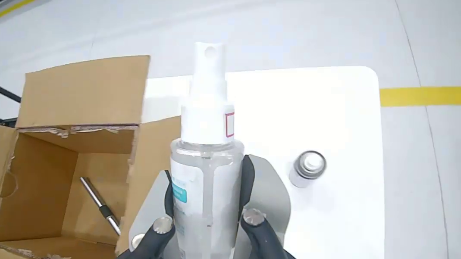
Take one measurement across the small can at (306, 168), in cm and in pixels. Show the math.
Physical size ~ 4.1 cm
Edge pixels: (296, 158), (316, 178)
Size in pixels = sqrt((316 - 296)**2 + (178 - 158)**2) = 28 px
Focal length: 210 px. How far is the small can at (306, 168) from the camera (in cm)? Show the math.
Distance = focal length * physical size / size in pixels = 210 * 4.1 / 28 = 30.7 cm
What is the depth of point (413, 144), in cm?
84.3
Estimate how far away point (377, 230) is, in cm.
34.5
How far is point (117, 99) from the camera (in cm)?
34.3
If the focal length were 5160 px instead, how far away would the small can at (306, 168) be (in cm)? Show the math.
Distance = focal length * physical size / size in pixels = 5160 * 4.1 / 28 = 755.6 cm
